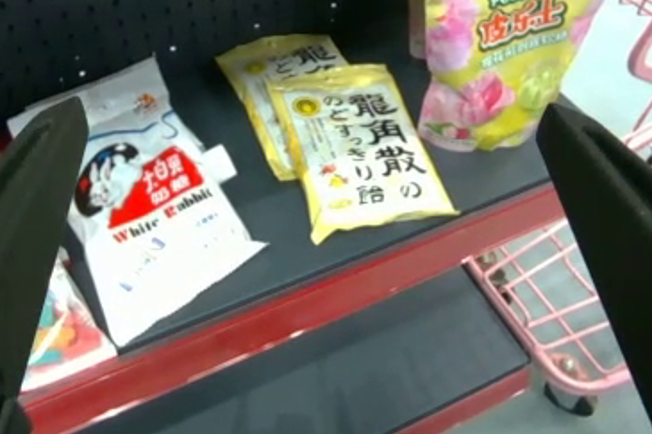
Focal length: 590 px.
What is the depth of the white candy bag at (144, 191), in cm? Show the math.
Actual span ≈ 12.2 cm
Edge pixels: (75, 231), (206, 157)
Span in pixels = √((206 - 75)² + (231 - 157)²) = 150 px
Depth = focal length × actual span / span in pixels = 590 × 12.2 / 150 = 48.0 cm
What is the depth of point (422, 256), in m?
0.511
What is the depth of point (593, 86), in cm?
142.0
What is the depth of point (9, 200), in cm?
9.5
